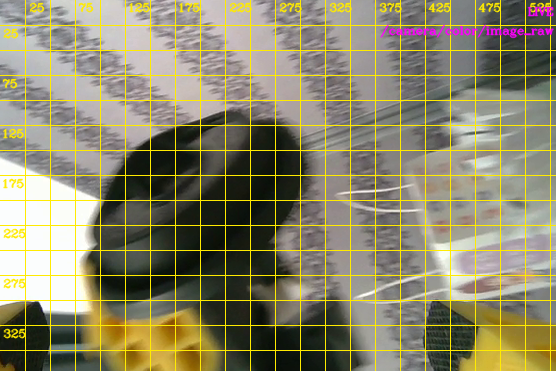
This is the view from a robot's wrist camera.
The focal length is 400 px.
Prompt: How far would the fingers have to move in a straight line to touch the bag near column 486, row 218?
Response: 0.39m

